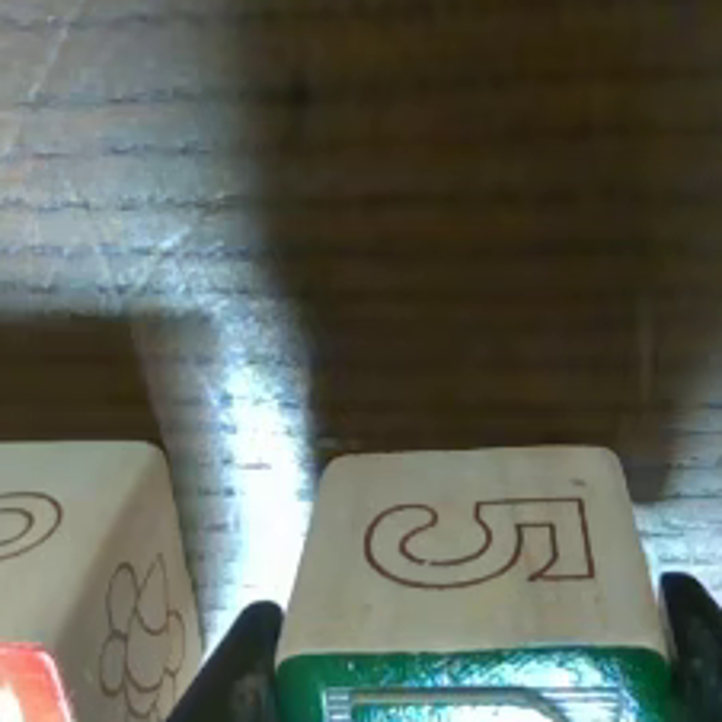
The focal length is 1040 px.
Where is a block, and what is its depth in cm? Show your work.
Pixel: (471, 656)
Edge pixels: (279, 666), (666, 666)
Size in pixels = 666 − 279 = 387 px
True size ≈ 2.9 cm
Distance = focal length × true size ÷ size in pixels = 1040 × 2.9 ÷ 387 = 7.8 cm
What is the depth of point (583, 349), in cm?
10.0
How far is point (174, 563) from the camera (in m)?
0.11
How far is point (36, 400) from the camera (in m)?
0.10
